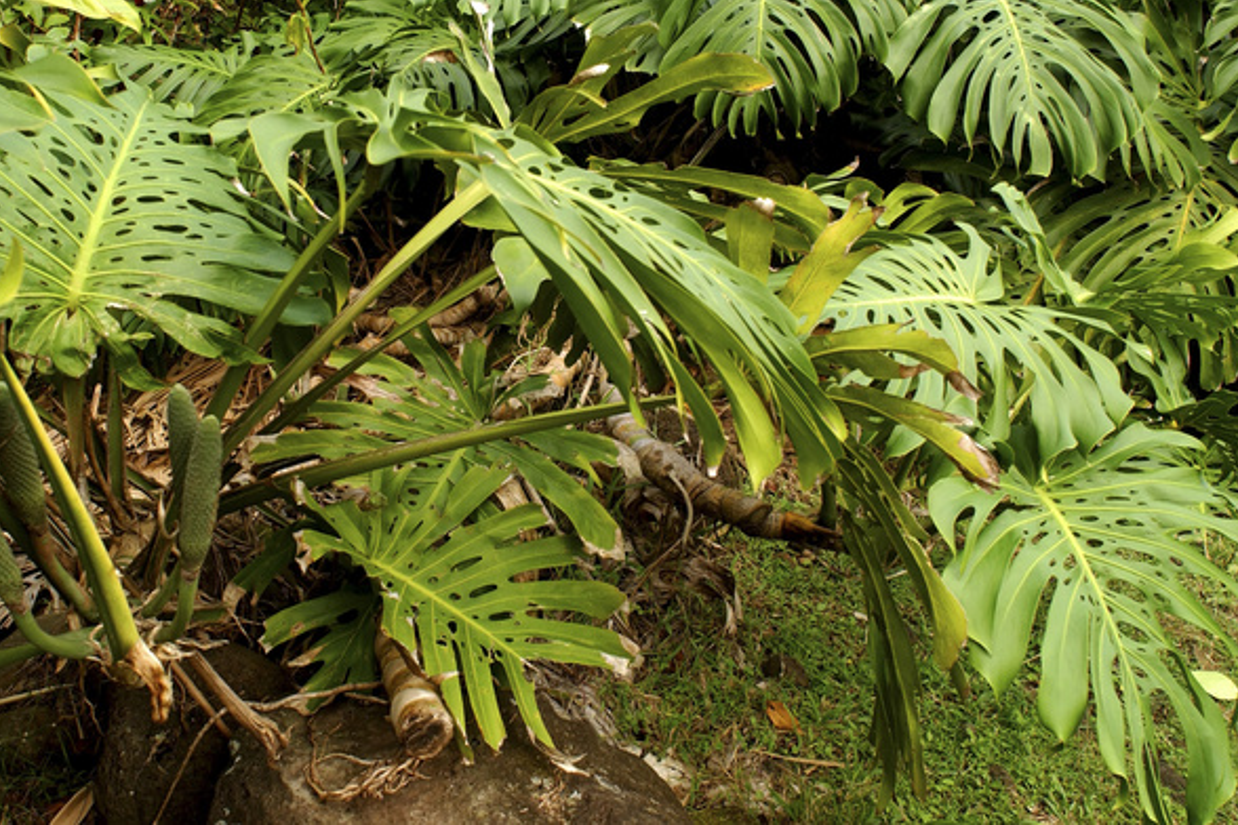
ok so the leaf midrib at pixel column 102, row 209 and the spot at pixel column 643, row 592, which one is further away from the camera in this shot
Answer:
The spot at pixel column 643, row 592.
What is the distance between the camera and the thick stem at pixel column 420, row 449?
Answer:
It's 1.72 meters away.
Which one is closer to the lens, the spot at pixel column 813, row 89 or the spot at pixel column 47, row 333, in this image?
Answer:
The spot at pixel column 47, row 333 is in front.
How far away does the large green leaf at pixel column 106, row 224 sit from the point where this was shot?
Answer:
Looks like 1.77 meters.
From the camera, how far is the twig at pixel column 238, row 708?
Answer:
Somewhere near 1.68 meters.
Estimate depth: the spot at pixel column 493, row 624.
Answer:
The camera is 1.74 meters from the spot at pixel column 493, row 624.
